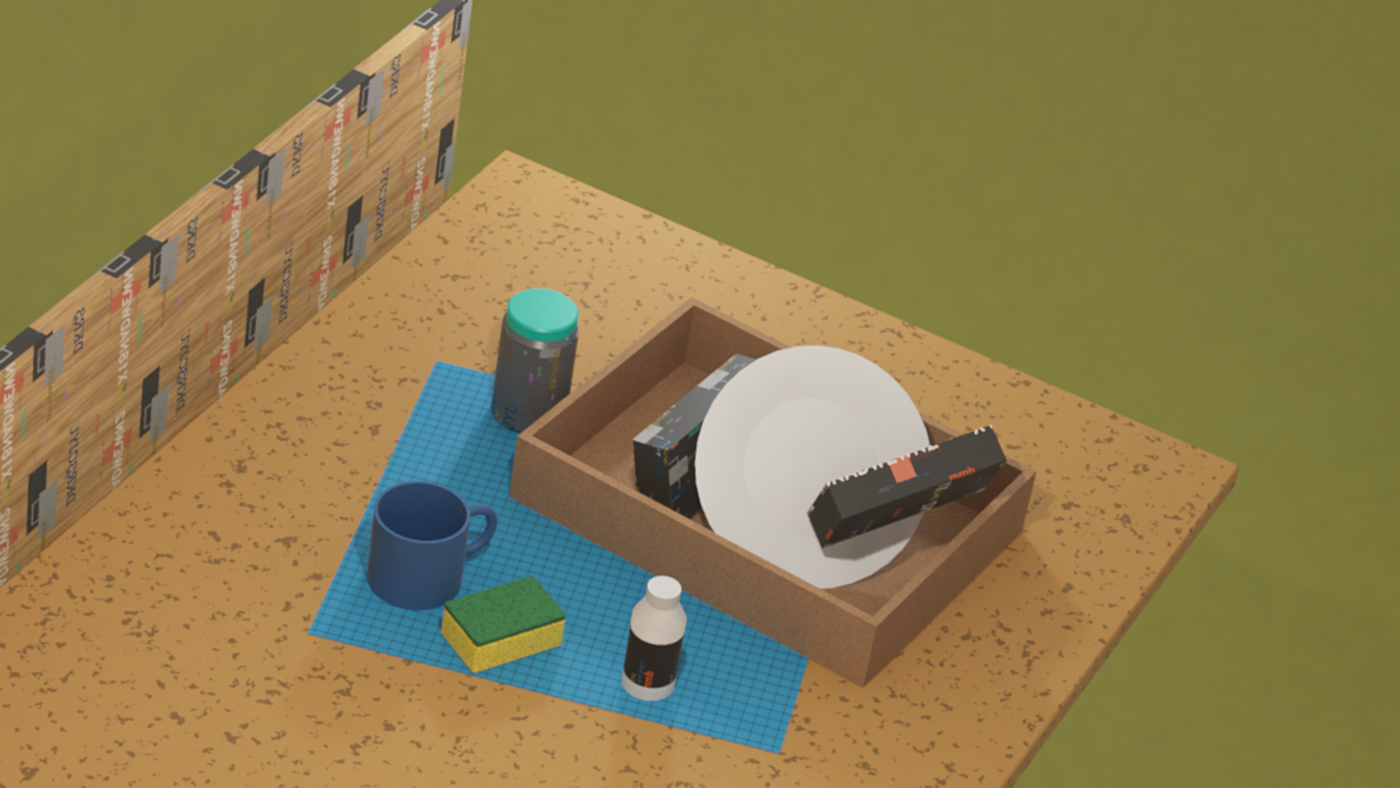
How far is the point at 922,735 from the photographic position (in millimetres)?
3529

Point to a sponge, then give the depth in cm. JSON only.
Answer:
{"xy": [503, 623], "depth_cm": 351.2}

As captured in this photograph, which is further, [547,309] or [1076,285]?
[1076,285]

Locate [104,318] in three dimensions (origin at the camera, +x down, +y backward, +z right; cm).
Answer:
(-7.1, -364.0, -55.6)

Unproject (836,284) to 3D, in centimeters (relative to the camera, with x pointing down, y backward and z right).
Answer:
(-15.7, -559.9, 19.6)

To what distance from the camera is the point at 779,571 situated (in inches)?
140.31

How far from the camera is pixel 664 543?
3.624 meters

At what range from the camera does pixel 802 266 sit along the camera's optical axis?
18.448 feet

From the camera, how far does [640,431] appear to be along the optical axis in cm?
381.5

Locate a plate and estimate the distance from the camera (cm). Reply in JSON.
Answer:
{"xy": [800, 449], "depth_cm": 368.2}

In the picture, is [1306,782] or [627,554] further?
[1306,782]

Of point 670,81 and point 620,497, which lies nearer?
point 620,497

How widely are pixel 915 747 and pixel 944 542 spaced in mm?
291

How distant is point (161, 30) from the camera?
19.283 feet

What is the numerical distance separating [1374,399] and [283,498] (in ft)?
7.632

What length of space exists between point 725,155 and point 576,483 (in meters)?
2.217

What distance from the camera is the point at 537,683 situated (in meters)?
3.512

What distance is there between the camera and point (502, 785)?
134.01 inches

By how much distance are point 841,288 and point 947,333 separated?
170mm
